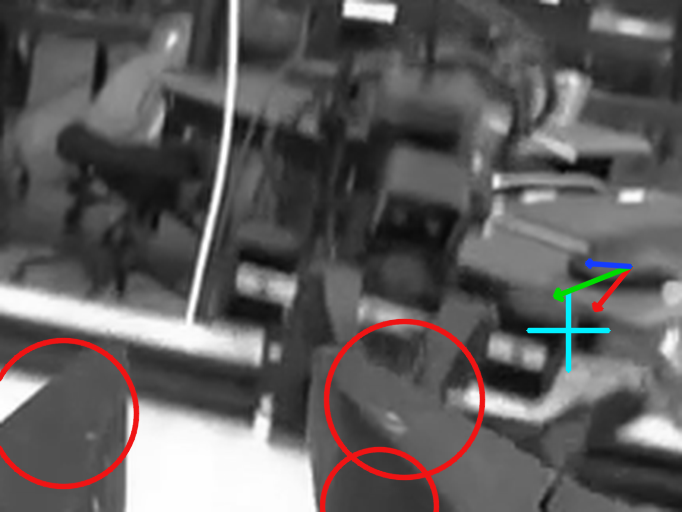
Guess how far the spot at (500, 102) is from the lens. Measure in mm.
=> 660 millimeters.
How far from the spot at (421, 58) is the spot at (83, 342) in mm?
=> 354 millimeters.
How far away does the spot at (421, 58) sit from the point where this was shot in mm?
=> 653 millimeters.
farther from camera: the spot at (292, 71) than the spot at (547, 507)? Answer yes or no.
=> Yes.
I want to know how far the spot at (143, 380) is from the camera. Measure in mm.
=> 768 millimeters.
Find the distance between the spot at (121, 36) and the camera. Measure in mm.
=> 3789 millimeters.
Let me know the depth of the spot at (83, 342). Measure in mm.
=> 807 millimeters.
